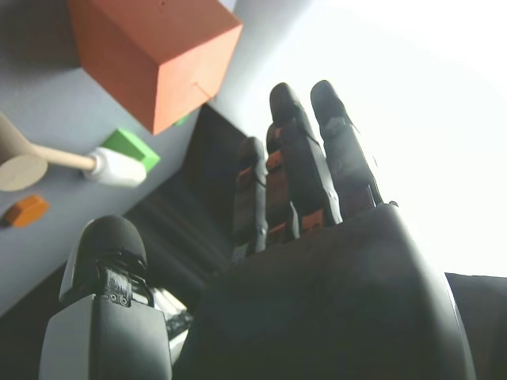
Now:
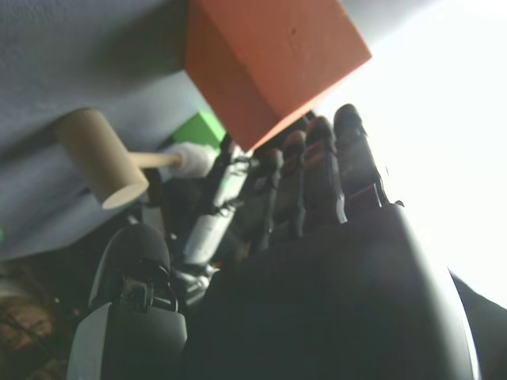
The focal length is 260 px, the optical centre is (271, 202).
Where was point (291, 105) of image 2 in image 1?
[169, 56]
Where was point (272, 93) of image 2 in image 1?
[149, 46]
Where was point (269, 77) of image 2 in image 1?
[144, 35]
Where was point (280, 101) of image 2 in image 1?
[158, 53]
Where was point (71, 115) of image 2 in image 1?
out of view
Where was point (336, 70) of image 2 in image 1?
[208, 31]
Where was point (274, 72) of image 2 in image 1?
[148, 31]
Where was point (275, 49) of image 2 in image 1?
[146, 14]
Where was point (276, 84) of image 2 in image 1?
[152, 40]
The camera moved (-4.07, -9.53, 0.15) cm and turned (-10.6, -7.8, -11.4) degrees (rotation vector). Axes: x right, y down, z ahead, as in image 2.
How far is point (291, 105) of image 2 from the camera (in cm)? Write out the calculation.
Same point in image 1: (169, 56)
Lens distortion: small
Without the rotation = (169, 56) rotated by (10.6, 7.8, 11.4) degrees = (235, -24)
Shift in y = -24 - 105 = -129 px
Pixels from centre = -24 - 202 = -226 px
Depth = (focal length * move down - pixels from centre * move ahead) / shift = (260 * (-9.53) - (-226) * 0.15) / (-129) = (-2477.8 - (-33.9)) / (-129) = -2443.9 / (-129) = 18.9 cm
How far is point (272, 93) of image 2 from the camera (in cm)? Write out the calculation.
Same point in image 1: (149, 46)
Lens distortion: small
Without the rotation = (149, 46) rotated by (10.6, 7.8, 11.4) degrees = (216, -39)
Shift in y = -39 - 93 = -132 px
Pixels from centre = -39 - 202 = -241 px
Depth = (focal length * move down - pixels from centre * move ahead) / shift = (260 * (-9.53) - (-241) * 0.15) / (-132) = (-2477.8 - (-36.15)) / (-132) = -2441.65 / (-132) = 18.5 cm
